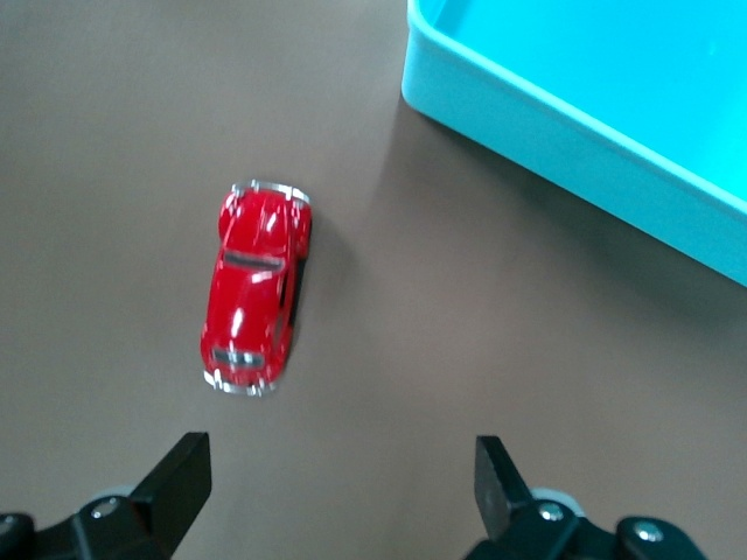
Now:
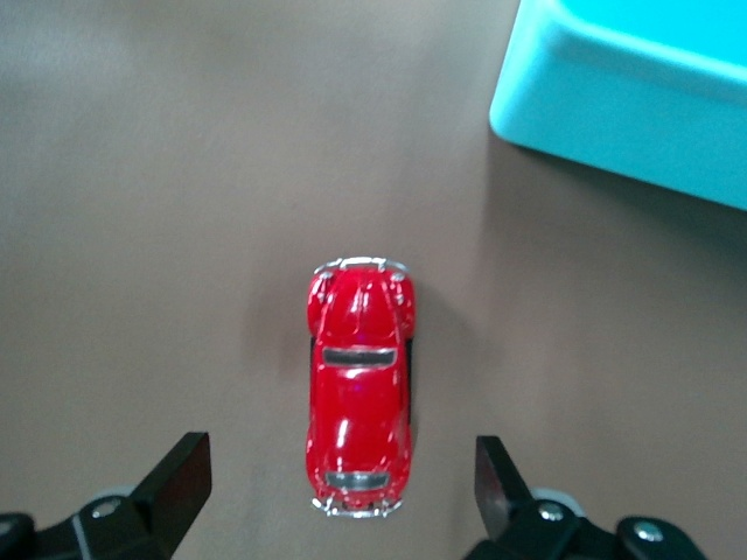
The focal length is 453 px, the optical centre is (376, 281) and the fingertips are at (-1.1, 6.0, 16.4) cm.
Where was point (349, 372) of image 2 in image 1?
[243, 274]
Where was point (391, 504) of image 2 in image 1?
[266, 386]
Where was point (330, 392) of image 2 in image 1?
[225, 287]
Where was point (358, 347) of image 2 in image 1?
[254, 255]
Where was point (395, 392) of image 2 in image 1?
[276, 295]
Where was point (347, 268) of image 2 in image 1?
[257, 191]
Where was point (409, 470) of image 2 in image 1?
[285, 364]
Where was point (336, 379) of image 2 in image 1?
[231, 278]
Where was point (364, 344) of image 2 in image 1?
[259, 254]
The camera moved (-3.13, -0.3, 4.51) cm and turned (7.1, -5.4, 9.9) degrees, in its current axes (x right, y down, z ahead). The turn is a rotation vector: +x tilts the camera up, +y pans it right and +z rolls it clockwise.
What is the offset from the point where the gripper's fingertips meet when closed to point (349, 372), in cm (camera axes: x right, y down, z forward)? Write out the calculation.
Match in image 1: (243, 274)
Lens distortion: small
Corrected for the turn = (243, 274) rotated by (-7.1, 5.4, -9.9) degrees = (293, 349)
Parallax in x = 293 - 349 = -56 px
Pixels from centre = 293 - 376 = -83 px
Depth = (focal length * move right - pixels from centre * move ahead) / parallax = (453 * (-3.13) - (-83) * 4.51) / (-56) = (-1417.89 - (-374.33)) / (-56) = -1043.56 / (-56) = 18.6 cm
Right of the camera = (x - centre x) * depth / focal length = (349 - 376) * 18.6 / 453 = -1.1 cm
Down from the camera = (y - centre y) * depth / focal length = (372 - 281) * 18.6 / 453 = 3.7 cm
From the fingertips = (right, down, depth) - fingertips = (-1.1, 3.7, 18.6) - (-1.1, 6.0, 16.4) = (0.0, -2.3, 2.2) cm
Between the fingers? no
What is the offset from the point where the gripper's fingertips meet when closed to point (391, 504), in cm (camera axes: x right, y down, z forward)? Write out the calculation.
Match in image 1: (266, 386)
Lens distortion: small
Corrected for the turn = (266, 386) rotated by (-7.1, 5.4, -9.9) degrees = (332, 459)
Parallax in x = 332 - 391 = -59 px
Pixels from centre = 332 - 376 = -44 px
Depth = (focal length * move right - pixels from centre * move ahead) / parallax = (453 * (-3.13) - (-44) * 4.51) / (-59) = (-1417.89 - (-198.44)) / (-59) = -1219.45 / (-59) = 20.7 cm
Right of the camera = (x - centre x) * depth / focal length = (391 - 376) * 20.7 / 453 = 0.7 cm
Down from the camera = (y - centre y) * depth / focal length = (504 - 281) * 20.7 / 453 = 10.2 cm
From the fingertips = (right, down, depth) - fingertips = (0.7, 10.2, 20.7) - (-1.1, 6.0, 16.4) = (1.8, 4.2, 4.3) cm
Between the fingers? no
